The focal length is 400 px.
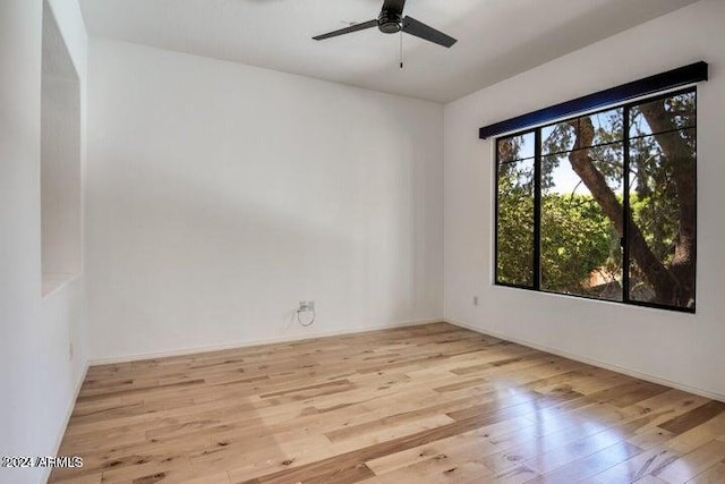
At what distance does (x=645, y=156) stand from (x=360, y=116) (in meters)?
2.87

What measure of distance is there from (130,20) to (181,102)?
0.75 m

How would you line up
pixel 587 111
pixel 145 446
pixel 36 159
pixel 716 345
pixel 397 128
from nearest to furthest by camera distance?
pixel 36 159, pixel 145 446, pixel 716 345, pixel 587 111, pixel 397 128

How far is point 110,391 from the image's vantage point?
294cm

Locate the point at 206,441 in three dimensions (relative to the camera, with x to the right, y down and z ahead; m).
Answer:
(-0.87, 1.11, 2.26)

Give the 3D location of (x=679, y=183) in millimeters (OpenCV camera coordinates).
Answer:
(2442, -454, 3121)

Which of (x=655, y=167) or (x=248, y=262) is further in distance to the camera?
(x=248, y=262)

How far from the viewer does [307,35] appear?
351 centimetres

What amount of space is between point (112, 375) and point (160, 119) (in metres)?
2.27

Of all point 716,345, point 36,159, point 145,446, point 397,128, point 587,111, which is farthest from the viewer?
point 397,128

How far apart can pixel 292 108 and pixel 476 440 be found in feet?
11.7

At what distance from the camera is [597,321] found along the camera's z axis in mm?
3576

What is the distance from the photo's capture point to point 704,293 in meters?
2.91

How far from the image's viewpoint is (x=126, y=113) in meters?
3.62

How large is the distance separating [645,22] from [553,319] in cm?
264

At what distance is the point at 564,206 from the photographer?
4031 millimetres

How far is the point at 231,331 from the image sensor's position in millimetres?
4066

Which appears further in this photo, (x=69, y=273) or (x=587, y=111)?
(x=587, y=111)

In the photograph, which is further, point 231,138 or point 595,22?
point 231,138

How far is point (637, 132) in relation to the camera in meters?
3.38

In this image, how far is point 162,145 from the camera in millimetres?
3760

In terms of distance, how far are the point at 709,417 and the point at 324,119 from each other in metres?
4.12

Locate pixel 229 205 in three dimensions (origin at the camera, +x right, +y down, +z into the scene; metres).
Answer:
(-1.33, -0.36, 4.04)
